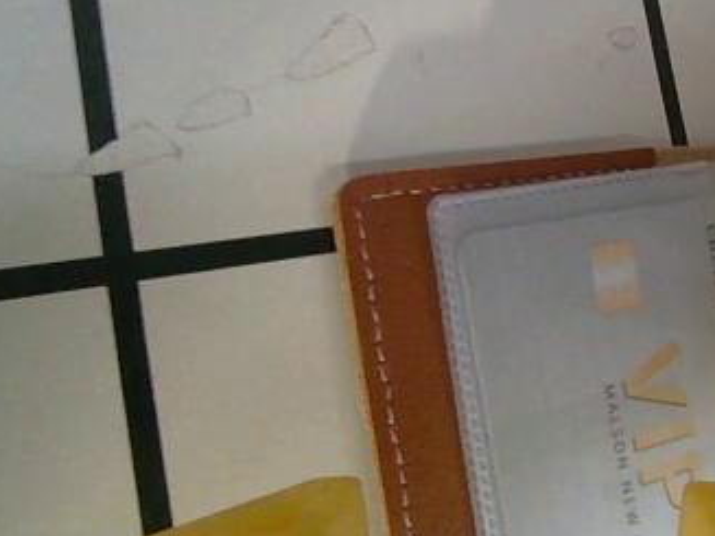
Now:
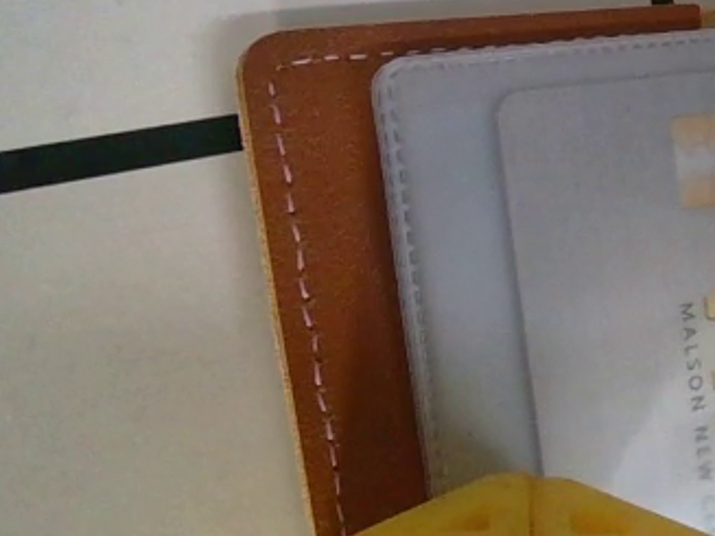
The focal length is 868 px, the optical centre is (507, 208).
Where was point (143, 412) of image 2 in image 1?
[324, 418]
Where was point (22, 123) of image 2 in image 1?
[262, 219]
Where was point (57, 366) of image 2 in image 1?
[274, 382]
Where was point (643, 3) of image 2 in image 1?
[665, 149]
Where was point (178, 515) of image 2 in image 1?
hidden
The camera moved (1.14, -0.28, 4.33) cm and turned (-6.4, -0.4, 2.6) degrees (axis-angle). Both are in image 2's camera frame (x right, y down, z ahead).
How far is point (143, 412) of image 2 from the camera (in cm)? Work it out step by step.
Match in image 1: (324, 418)
Lens distortion: small
Without the rotation = (324, 418) rotated by (6.4, 0.4, -2.6) degrees = (341, 325)
Shift in x = 341 − 143 = 198 px
Pixels from centre = 341 − 507 = -166 px
Depth = (focal length × move right − pixels from centre × move ahead) / shift = (868 × 1.14 − (-166) × 4.33) / 198 = (989.52 − (-718.78)) / 198 = 1708.3 / 198 = 8.6 cm
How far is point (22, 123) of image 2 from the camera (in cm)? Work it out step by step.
Match in image 1: (262, 219)
Lens distortion: small
Without the rotation = (262, 219) rotated by (6.4, 0.4, -2.6) degrees = (266, 133)
Shift in x = 266 − 22 = 244 px
Pixels from centre = 266 − 507 = -241 px
Depth = (focal length × move right − pixels from centre × move ahead) / shift = (868 × 1.14 − (-241) × 4.33) / 244 = (989.52 − (-1043.53)) / 244 = 2033.05 / 244 = 8.3 cm
